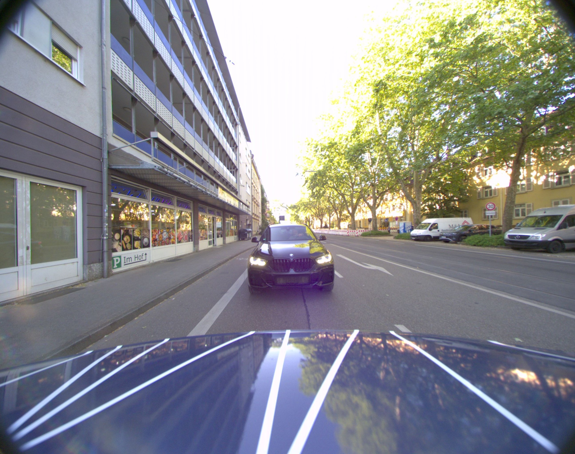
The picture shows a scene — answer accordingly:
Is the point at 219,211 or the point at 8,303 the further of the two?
the point at 219,211

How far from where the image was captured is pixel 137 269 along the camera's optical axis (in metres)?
7.16

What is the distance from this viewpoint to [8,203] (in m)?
3.82

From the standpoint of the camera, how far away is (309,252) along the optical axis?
181 inches

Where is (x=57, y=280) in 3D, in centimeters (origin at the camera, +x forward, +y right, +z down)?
(462, -528, 117)

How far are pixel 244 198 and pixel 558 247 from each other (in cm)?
2784

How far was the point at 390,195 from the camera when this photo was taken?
1963 inches

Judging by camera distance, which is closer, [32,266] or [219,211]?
[32,266]

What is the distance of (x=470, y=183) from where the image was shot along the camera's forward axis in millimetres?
29605

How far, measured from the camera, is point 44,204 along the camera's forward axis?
4421 mm

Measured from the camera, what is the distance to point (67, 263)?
16.0 ft

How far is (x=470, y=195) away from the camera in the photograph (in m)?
28.0

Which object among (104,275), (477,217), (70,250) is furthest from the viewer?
(477,217)

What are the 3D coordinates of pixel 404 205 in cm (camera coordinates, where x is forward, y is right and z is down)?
(4442, 2553, -525)

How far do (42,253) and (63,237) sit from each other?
0.52m

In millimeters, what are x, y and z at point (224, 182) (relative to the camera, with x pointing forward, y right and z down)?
(20637, -6549, -4723)

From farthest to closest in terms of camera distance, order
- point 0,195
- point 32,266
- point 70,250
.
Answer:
point 70,250
point 32,266
point 0,195

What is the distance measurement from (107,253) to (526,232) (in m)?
19.8

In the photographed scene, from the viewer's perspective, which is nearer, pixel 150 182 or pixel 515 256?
pixel 150 182

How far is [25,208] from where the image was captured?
407 centimetres

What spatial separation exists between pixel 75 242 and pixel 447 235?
23.1 metres

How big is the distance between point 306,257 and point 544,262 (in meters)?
11.2

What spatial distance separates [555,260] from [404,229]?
1963 cm
